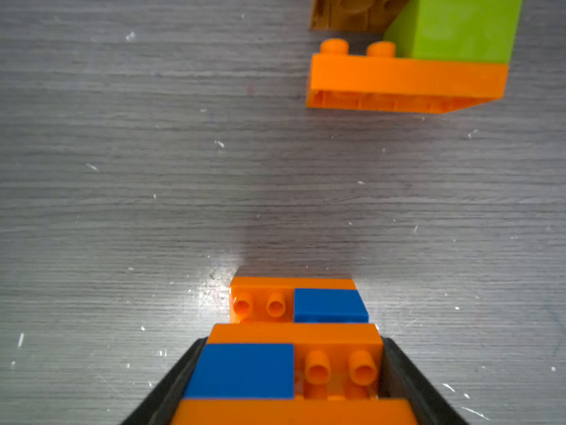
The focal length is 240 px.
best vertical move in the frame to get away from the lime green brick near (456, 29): down
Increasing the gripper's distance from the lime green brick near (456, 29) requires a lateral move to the left.
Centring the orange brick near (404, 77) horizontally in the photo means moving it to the left.
